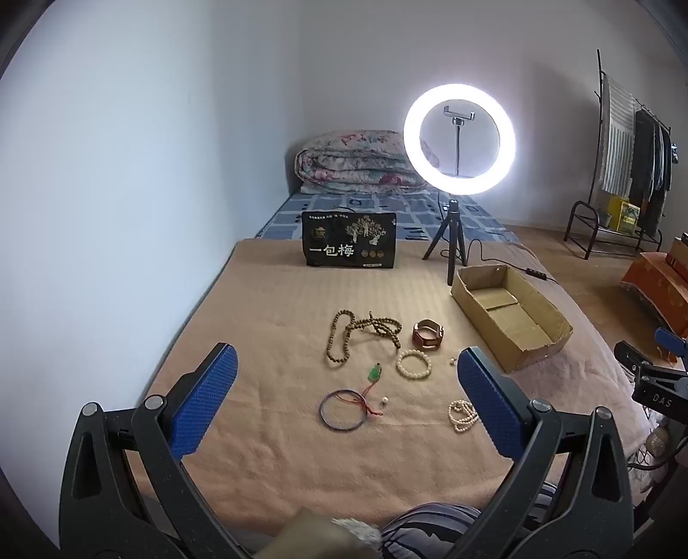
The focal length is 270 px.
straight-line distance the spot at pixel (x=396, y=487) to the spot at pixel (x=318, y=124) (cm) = 184.1
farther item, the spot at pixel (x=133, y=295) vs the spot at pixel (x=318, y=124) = spot at pixel (x=318, y=124)
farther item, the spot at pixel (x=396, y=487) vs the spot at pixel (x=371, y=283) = spot at pixel (x=371, y=283)
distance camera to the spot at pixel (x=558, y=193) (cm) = 165.7
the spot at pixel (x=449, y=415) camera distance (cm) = 32.8
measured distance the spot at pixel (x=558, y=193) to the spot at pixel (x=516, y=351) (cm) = 218.0
